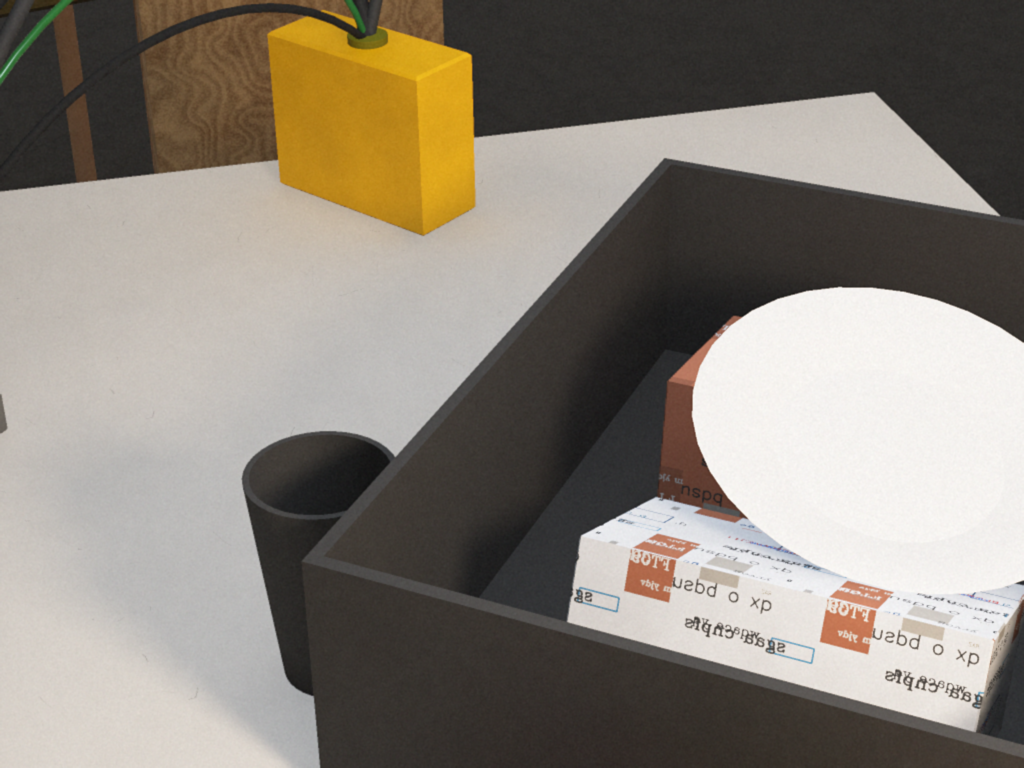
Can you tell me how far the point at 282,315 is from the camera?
1.168 m

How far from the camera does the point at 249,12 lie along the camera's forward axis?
114.0 centimetres

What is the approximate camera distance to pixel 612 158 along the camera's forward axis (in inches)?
53.12

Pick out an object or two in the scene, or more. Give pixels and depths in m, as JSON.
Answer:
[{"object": "plate", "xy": [873, 436], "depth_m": 0.870}]

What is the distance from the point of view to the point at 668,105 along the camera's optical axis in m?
2.954

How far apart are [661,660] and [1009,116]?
2356mm

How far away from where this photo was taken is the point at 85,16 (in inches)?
130.45

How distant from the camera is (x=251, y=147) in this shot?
7.088 feet

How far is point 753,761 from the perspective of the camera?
708 mm

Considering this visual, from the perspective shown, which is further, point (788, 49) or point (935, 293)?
point (788, 49)

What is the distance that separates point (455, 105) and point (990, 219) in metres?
0.379

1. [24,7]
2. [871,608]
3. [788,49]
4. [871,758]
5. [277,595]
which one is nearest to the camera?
[871,758]

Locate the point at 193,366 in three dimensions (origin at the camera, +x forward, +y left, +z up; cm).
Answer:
(111.8, 18.3, 1.0)

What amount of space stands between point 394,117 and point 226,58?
0.929m

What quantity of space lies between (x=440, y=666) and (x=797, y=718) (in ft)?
0.472

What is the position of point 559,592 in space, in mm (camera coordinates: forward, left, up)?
(927, -23, -99)

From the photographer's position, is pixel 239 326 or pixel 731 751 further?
pixel 239 326

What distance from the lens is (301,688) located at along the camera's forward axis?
87.2 cm
